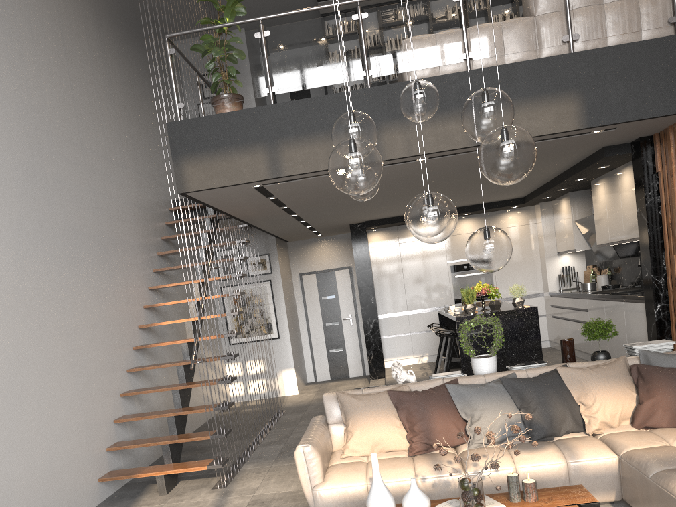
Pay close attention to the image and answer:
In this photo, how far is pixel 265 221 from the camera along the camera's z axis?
7.76m

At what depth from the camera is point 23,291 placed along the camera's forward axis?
15.3 feet

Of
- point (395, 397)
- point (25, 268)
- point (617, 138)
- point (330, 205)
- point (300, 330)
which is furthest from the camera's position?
point (300, 330)

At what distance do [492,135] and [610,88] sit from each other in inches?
120

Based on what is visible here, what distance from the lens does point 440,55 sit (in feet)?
17.0

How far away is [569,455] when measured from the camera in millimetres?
3649

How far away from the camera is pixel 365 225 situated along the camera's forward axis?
9.38m

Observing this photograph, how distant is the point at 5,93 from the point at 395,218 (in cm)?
566

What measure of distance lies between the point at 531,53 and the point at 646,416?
305cm

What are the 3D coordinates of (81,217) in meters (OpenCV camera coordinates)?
(-2.51, -0.34, 5.87)

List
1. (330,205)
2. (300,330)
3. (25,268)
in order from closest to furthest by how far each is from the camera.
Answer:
1. (25,268)
2. (330,205)
3. (300,330)

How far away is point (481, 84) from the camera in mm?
5068

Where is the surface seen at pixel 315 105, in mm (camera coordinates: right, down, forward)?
(-188, -1215, 5165)

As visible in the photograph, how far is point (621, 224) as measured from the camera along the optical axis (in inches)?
266

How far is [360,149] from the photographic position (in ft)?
8.24

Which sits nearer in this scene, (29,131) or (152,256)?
(29,131)

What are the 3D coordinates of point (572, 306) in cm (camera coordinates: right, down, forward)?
(326, 73, 814)

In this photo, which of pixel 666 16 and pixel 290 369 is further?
pixel 290 369

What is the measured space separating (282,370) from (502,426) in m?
6.04

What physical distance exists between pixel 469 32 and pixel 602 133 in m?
1.44

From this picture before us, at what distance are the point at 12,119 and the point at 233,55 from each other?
1.89 meters

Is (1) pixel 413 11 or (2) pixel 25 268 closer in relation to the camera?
(2) pixel 25 268

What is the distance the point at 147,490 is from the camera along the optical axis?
208 inches
